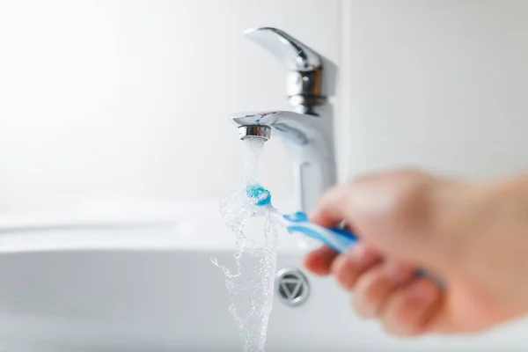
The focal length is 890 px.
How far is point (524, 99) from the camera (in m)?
0.81
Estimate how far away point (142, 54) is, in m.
0.91
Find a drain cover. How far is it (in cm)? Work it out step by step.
Position in the image: (291, 286)
Edges: (283, 268), (299, 304)
Size in pixels = sqrt((299 - 283)^2 + (304 - 268)^2) = 39 px
Physical size ≈ 3.3 cm
Depth = focal length * physical size / size in pixels = 890 * 3.3 / 39 = 75.3 cm
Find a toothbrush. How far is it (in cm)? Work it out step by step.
Position in the image: (309, 228)
Edges: (245, 193), (443, 286)
Size in pixels = sqrt((443 - 245)^2 + (286 - 193)^2) = 219 px
Physical size ≈ 14.3 cm
Depth = focal length * physical size / size in pixels = 890 * 14.3 / 219 = 58.1 cm
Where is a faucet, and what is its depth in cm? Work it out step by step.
Position in the image: (304, 117)
Edges: (281, 31), (314, 205)
Size in pixels = sqrt((314 - 281)^2 + (205 - 31)^2) = 177 px
Physical size ≈ 14.1 cm
Depth = focal length * physical size / size in pixels = 890 * 14.1 / 177 = 70.9 cm
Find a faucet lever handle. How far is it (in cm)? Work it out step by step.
Position in the image: (286, 48)
Edges: (248, 29), (320, 68)
Size in pixels = sqrt((320 - 248)^2 + (68 - 29)^2) = 82 px
Physical size ≈ 6.4 cm
Depth = focal length * physical size / size in pixels = 890 * 6.4 / 82 = 69.5 cm
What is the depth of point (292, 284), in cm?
76.0
